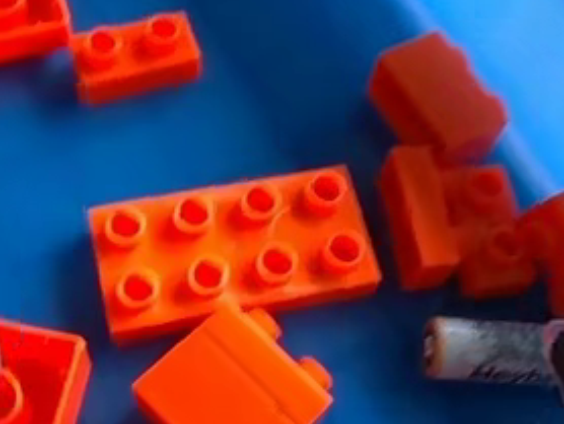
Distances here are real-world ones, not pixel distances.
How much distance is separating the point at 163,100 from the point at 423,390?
0.09m

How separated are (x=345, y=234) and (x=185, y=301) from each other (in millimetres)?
38

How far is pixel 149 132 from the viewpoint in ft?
0.65

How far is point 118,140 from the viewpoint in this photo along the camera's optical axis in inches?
7.65

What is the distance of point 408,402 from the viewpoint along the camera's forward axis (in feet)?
0.56

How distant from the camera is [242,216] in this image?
17.5cm

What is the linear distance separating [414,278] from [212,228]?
0.05 metres

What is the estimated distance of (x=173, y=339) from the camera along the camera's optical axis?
0.17 meters

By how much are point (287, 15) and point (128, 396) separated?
0.11 meters

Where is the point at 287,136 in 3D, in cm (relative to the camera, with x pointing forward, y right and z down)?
(20.1, 0.1, -1.8)

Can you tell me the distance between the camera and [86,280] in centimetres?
17.6

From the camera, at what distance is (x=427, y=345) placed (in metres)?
0.17

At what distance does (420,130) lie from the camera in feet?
0.63

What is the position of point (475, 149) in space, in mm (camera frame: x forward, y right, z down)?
(191, 44, -14)

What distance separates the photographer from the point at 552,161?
0.641 ft

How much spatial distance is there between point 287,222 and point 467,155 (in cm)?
4.6

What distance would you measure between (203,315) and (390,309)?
0.04m

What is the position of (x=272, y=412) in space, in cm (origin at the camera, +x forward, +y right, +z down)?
(15.2, -0.2, 3.9)
